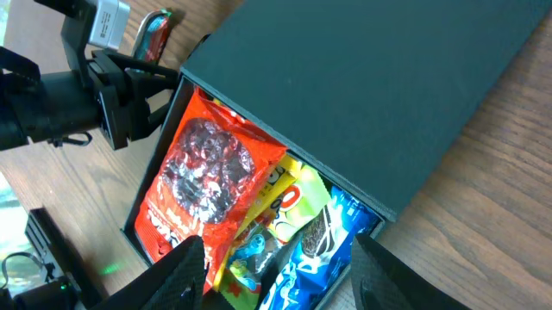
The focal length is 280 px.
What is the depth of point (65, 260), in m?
0.488
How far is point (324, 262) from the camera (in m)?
0.217
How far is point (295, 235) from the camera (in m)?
0.256
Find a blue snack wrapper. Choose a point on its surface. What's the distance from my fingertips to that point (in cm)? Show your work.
Where the fingertips would meet: pixel (272, 256), depth ≈ 9.5 cm
Blue snack wrapper: pixel (321, 257), depth ≈ 21.9 cm
Ahead = object depth - fingertip depth = 21.9 - 9.5 = 12.4 cm
Right of the fingertips ≈ 3.8 cm
Down from the fingertips ≈ 4.6 cm
Total distance = √(ahead² + right² + down²) = √(12.4² + 3.8² + 4.6²) = 13.8 cm
